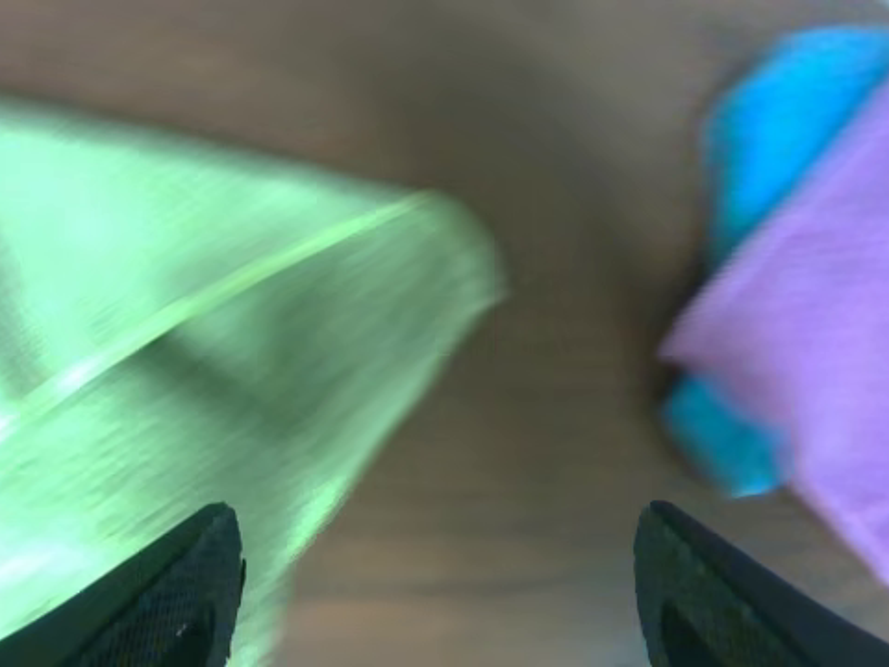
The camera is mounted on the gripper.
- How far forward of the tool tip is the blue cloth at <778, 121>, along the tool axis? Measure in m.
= 0.161
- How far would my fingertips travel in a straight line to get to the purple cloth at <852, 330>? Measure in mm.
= 181
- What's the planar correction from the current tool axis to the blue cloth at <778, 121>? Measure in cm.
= right by 12.8, then up by 5.0
